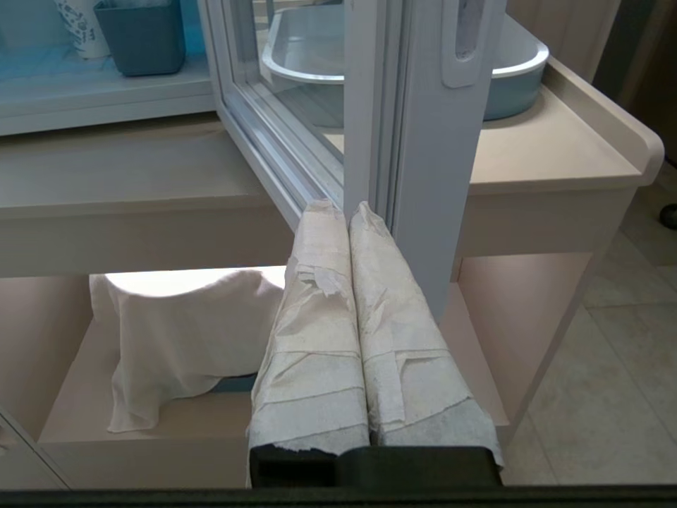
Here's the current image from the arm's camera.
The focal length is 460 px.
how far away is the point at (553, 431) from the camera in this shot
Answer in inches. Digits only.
48.6

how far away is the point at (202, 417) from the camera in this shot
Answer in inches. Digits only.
31.2

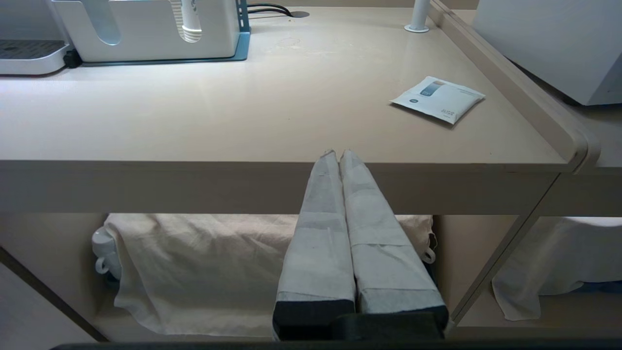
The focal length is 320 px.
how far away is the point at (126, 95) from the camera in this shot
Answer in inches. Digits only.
19.4

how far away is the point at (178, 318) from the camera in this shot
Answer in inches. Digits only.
28.5

